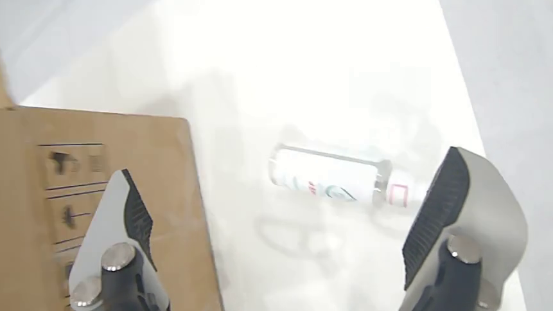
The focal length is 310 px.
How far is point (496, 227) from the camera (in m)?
0.07
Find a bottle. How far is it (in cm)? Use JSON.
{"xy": [323, 175], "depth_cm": 23.2}
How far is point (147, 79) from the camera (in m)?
0.37
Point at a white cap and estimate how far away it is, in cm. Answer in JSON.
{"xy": [406, 194], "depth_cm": 21.6}
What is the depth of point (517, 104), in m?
0.68
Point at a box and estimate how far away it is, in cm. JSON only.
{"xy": [0, 187], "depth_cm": 18.5}
